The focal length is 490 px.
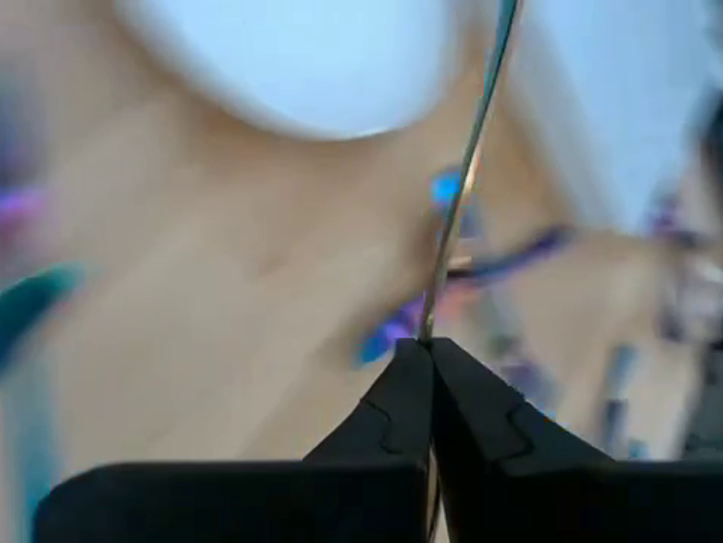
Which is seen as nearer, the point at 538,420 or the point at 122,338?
the point at 538,420

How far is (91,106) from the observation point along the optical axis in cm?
20.5

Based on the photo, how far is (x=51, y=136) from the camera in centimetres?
19.7

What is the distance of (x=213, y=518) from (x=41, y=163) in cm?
20.4

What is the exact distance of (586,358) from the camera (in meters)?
0.417

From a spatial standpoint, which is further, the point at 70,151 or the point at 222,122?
the point at 222,122

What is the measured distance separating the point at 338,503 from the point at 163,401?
20.6 cm

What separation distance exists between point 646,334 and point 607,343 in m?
0.080

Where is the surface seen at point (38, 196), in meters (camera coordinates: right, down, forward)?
(-0.124, -0.029, 0.194)

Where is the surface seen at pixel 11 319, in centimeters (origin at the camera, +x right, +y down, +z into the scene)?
(-13.0, 1.8, 18.8)

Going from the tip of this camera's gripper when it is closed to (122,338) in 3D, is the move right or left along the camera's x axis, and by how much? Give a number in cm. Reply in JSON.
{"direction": "left", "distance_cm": 11.6}

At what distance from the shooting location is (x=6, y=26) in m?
0.190

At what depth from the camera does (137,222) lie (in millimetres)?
214

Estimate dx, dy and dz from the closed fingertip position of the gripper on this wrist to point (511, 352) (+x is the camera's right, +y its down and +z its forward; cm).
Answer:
(9.5, 4.0, 24.7)

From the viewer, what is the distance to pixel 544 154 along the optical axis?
0.382m

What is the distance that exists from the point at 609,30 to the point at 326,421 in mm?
418

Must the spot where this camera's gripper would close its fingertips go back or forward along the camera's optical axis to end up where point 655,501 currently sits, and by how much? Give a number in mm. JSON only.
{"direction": "back", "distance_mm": 75}

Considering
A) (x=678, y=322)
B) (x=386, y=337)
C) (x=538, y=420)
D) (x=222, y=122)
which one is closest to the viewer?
(x=538, y=420)

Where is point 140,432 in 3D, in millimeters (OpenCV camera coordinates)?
(-94, 69, 213)

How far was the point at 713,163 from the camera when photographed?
0.605 metres

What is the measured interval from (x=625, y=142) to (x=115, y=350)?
447 millimetres

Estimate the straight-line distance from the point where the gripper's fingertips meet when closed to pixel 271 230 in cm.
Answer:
15.9

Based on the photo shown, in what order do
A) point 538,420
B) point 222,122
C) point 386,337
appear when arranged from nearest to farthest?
point 538,420 < point 222,122 < point 386,337

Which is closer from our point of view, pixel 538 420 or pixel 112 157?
pixel 538 420

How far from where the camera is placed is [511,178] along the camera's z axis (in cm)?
36.1

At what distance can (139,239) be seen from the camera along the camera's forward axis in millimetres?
214

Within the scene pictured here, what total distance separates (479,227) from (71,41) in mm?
249
